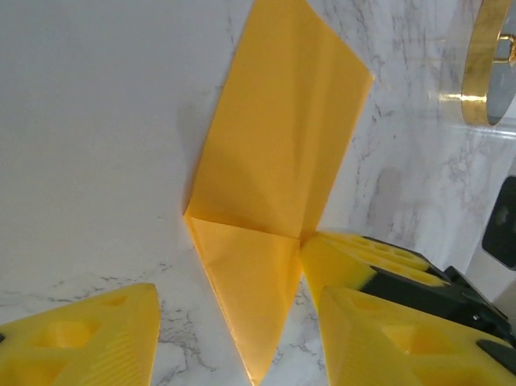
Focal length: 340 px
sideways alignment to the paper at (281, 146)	2 centimeters to the right
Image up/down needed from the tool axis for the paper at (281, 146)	Up
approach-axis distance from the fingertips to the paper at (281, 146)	8 centimeters
